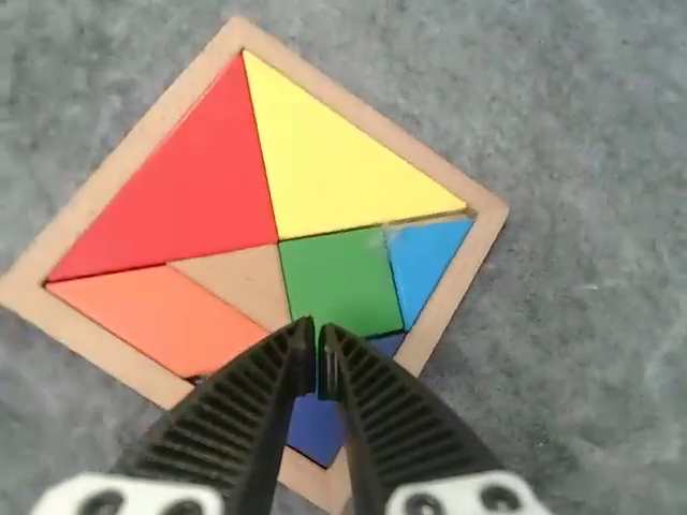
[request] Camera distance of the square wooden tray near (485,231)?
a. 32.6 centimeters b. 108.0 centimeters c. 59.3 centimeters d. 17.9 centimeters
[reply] d
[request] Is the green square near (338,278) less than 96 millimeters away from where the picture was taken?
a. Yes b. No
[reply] b
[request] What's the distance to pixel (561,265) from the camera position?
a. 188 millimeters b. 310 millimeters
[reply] a
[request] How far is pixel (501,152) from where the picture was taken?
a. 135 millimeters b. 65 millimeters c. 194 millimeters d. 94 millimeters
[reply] c
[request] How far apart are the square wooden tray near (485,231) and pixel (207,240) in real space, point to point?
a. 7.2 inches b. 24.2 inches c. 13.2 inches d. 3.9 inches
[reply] d
